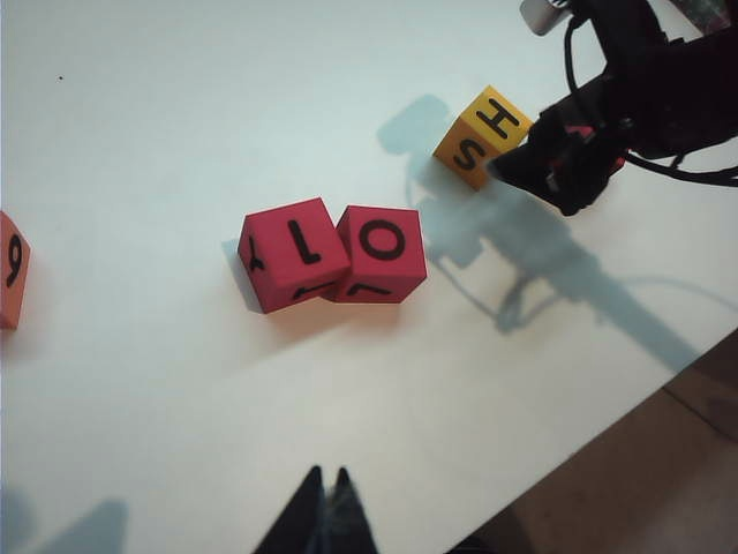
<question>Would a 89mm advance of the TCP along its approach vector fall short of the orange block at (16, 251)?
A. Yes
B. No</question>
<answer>A</answer>
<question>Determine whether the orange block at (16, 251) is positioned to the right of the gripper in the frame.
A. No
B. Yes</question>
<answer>A</answer>
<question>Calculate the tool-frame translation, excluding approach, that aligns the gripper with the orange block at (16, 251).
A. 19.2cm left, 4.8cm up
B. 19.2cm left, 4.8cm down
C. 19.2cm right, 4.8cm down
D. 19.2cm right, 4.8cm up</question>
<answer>B</answer>
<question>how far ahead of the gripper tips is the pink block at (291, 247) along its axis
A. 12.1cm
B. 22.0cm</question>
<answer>B</answer>
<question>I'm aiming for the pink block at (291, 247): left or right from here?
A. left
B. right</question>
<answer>A</answer>
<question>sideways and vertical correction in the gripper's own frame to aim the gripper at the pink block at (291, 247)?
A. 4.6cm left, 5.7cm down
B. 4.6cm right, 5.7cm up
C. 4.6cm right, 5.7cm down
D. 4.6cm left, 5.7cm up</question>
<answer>A</answer>
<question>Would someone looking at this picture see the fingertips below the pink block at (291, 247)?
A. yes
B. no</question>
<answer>A</answer>
